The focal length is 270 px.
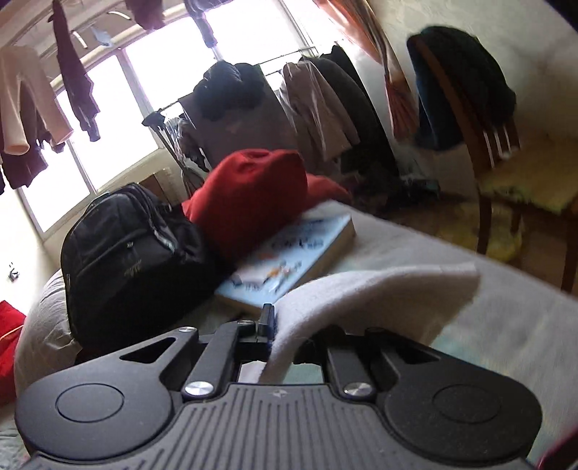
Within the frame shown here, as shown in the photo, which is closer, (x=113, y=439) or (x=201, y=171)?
(x=113, y=439)

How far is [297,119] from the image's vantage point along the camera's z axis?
1579 mm

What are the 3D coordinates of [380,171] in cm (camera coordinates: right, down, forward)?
(68.1, -52.2, 169.0)

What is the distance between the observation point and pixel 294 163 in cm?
64.2

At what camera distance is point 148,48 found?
1698 millimetres

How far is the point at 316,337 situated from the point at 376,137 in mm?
1715

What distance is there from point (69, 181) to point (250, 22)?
2.23 m

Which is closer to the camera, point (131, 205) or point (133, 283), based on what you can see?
point (133, 283)

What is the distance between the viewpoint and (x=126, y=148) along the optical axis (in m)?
1.97

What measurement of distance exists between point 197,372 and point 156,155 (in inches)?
92.87

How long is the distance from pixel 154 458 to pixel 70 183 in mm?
2719

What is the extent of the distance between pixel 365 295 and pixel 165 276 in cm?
41.0

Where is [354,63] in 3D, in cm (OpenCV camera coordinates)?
(50.2, -124.5, 145.1)

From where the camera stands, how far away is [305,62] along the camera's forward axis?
1324 millimetres

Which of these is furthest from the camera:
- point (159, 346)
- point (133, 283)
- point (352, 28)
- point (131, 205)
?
point (352, 28)

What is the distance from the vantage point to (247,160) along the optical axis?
0.70m

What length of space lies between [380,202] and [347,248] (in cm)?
141.3

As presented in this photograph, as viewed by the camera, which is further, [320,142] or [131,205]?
[320,142]

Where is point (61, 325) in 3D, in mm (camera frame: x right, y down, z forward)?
(-575, 202, 510)

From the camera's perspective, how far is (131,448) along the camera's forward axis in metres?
0.03

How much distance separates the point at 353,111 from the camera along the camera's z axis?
4.709 feet

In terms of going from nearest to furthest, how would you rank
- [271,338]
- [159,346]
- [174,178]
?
1. [159,346]
2. [271,338]
3. [174,178]

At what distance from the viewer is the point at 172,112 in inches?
58.88
